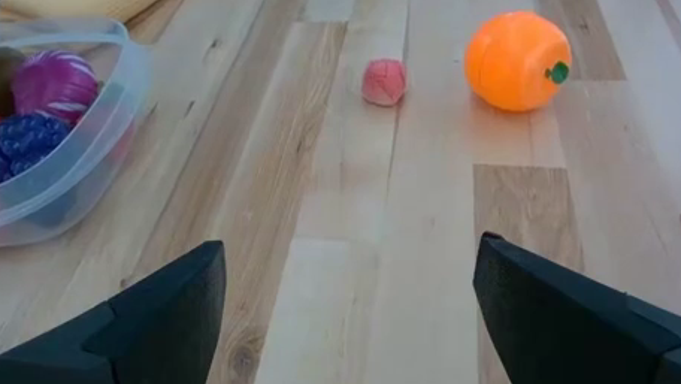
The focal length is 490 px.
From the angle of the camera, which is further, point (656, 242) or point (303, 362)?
point (656, 242)

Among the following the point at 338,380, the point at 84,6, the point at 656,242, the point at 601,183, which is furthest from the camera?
the point at 84,6

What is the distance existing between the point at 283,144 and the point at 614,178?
182mm

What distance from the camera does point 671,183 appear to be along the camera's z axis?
10.03 inches

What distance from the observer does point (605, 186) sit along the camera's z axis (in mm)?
257

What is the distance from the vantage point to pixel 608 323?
0.227 ft

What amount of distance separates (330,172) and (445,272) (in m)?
0.087

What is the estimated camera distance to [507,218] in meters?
0.249

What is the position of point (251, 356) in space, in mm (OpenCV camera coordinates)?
(-39, 72, 211)

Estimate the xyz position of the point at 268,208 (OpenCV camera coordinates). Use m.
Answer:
(-0.040, 0.009, 0.265)

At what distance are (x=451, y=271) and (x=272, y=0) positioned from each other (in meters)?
0.299

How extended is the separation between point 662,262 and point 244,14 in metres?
0.343

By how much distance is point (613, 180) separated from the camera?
25.9 cm

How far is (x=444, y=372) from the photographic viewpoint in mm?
202

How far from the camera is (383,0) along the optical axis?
39.9 cm

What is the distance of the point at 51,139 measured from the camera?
0.245 metres

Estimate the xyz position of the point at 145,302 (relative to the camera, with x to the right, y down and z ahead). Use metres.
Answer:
(-0.030, 0.017, 0.072)

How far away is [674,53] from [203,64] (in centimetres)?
32.0

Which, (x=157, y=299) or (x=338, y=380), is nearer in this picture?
(x=157, y=299)

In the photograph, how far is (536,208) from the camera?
25.2 centimetres

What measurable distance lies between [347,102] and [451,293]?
0.147 meters

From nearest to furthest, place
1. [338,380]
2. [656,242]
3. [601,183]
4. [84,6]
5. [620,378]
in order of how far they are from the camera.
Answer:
[620,378]
[338,380]
[656,242]
[601,183]
[84,6]

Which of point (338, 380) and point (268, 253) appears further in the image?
point (268, 253)
